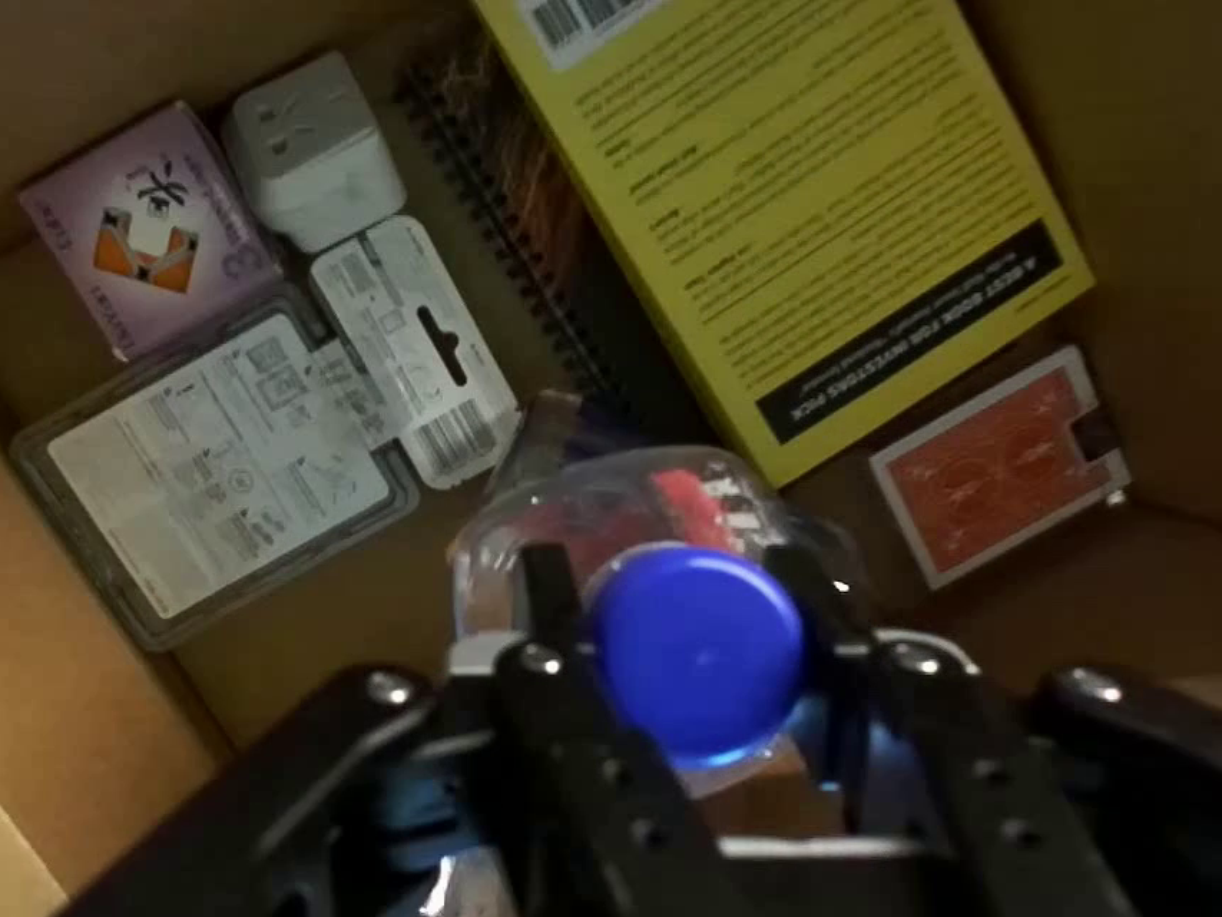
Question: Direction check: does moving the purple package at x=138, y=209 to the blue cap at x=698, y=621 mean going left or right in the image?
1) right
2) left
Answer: 1)

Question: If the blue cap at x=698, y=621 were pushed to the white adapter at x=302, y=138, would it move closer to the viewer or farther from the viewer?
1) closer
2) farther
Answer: 2)

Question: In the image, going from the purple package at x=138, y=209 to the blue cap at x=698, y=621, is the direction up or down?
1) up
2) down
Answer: 2)

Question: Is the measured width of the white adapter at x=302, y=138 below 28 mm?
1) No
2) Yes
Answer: 1)

